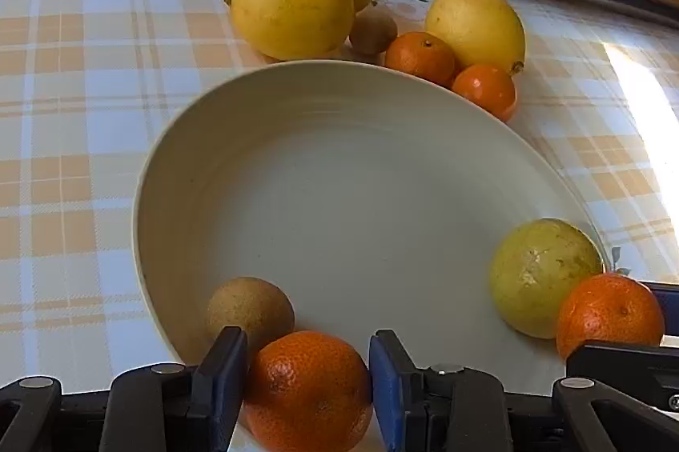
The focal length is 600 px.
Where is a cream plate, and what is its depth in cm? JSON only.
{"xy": [362, 188], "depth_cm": 26.0}
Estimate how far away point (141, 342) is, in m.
0.195
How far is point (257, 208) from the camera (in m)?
0.238
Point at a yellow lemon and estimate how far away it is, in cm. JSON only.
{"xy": [291, 7], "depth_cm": 27.5}
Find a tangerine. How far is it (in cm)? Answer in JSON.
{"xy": [308, 408], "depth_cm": 13.8}
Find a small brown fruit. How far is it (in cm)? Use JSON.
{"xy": [246, 303], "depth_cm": 18.3}
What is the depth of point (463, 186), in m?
0.277
